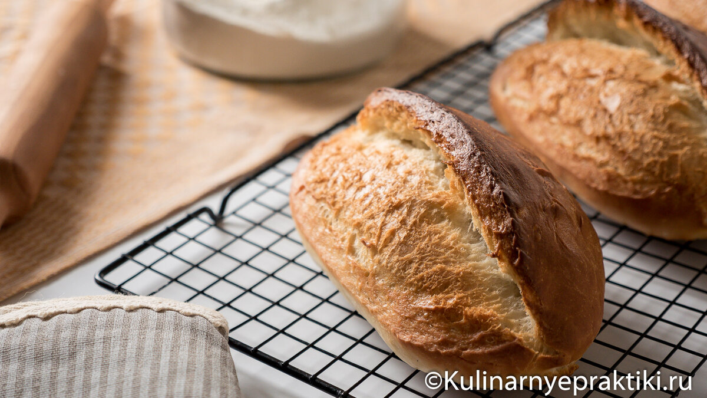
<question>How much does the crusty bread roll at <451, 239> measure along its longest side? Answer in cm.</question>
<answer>It comes to about 14.5 cm.</answer>
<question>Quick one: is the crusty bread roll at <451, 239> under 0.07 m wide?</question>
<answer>No.</answer>
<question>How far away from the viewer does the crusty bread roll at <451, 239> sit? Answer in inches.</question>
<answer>Roughly 17.1 in.</answer>
